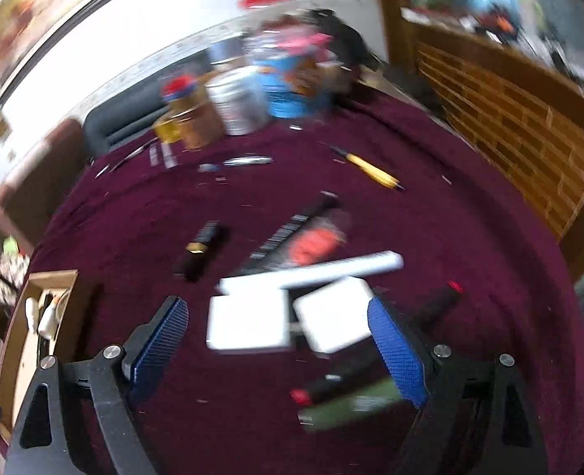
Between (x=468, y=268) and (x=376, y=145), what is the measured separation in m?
0.197

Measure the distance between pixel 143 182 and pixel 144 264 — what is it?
211mm

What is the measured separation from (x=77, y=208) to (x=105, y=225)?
7.88 inches

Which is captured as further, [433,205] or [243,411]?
[433,205]

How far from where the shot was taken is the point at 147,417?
0.159 metres

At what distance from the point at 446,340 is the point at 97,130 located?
1844 millimetres

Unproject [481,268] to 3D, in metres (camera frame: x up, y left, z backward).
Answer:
(-0.029, -0.171, -0.183)

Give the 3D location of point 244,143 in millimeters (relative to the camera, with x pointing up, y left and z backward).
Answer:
(155, 76, -395)

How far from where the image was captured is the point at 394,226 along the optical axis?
0.236 m

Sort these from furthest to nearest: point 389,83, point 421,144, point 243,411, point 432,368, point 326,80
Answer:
point 389,83
point 326,80
point 421,144
point 243,411
point 432,368

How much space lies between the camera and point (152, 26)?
98.7cm

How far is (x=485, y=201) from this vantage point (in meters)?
0.200

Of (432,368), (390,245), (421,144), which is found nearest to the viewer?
(432,368)

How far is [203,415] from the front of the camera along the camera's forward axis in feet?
0.524

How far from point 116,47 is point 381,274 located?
6.234 ft

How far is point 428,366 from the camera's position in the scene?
0.065 meters

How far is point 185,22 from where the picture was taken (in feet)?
3.383

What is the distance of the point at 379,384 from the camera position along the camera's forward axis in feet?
0.475

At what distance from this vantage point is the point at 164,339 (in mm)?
83

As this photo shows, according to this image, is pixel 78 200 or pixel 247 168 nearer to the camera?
pixel 247 168

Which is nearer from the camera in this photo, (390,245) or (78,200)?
(390,245)

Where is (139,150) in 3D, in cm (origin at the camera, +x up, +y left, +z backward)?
(21.2, 37.1, -52.0)

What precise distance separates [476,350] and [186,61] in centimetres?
162.0
